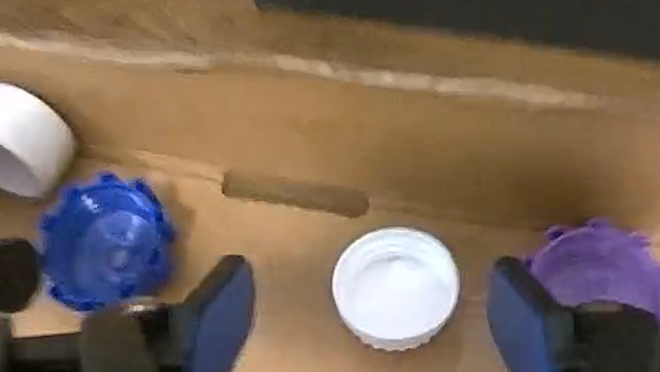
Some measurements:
The depth of the purple lid near [586, 261] is 0.228 m.
In reality, the white lid near [396, 280] is 0.041 m wide.
The white lid near [396, 280] has a depth from the camera of 0.236 m.
